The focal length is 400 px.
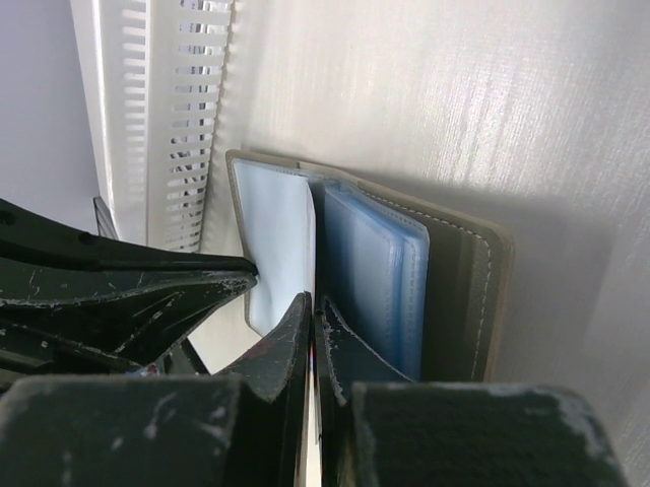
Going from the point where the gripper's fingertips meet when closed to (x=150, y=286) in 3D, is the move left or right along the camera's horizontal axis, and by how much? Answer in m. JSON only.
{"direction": "left", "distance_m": 0.078}

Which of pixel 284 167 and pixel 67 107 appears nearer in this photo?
pixel 284 167

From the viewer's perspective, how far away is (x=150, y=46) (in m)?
0.166

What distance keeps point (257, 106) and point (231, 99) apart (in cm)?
2.9

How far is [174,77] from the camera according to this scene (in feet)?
0.605

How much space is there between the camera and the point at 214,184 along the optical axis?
0.815 feet

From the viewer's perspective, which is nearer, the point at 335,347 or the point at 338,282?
the point at 335,347

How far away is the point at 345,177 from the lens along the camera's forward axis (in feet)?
0.475

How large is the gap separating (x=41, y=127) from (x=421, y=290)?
723 millimetres

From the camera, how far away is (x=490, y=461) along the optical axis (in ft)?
0.098

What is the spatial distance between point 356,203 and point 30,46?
680 millimetres

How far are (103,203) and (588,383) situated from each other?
0.744 metres

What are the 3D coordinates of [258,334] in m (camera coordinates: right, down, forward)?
(-0.039, 0.051, 0.233)

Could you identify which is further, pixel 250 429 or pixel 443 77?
pixel 443 77

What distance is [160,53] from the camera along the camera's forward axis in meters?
0.171

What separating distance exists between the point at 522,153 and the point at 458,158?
0.018 metres

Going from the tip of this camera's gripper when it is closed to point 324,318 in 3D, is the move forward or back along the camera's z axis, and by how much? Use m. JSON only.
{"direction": "back", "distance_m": 0.035}

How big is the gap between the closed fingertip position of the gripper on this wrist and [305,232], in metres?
0.029

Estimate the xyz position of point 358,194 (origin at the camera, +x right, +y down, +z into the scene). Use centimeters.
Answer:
(1.1, -1.8, 13.5)

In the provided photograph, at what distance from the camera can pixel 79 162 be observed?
0.670 m

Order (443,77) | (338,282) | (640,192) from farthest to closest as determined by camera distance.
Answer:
(338,282)
(443,77)
(640,192)

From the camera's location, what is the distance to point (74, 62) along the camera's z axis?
0.608 m

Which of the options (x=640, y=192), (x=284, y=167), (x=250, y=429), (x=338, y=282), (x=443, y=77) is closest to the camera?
(x=250, y=429)

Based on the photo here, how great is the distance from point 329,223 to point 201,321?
0.114 metres

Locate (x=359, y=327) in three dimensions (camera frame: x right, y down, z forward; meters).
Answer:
(0.011, 0.027, 0.133)

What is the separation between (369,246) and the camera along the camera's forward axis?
4.70 inches

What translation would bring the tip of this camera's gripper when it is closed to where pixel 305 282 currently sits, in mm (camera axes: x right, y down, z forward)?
(-4, -5, 16)
